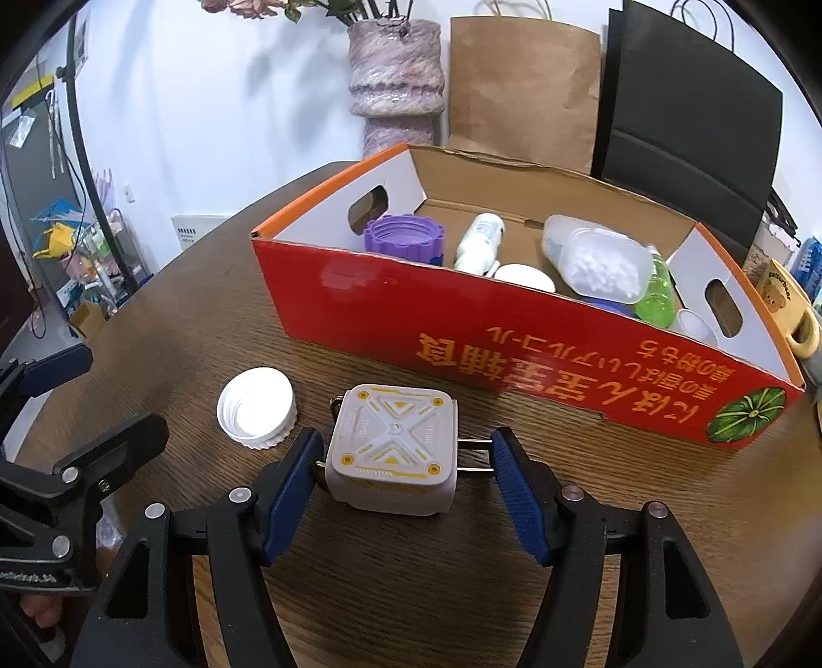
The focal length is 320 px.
- Would you say the white plug adapter is wider than 8.6 centimetres?
- no
- Which direction in the image, down or up, should the purple lid be moved toward the white plug adapter?
- down
- Imagine the robot picked up the purple lid and placed it at the white plug adapter. Would it have moved the object closer to the camera or farther from the camera?
- closer
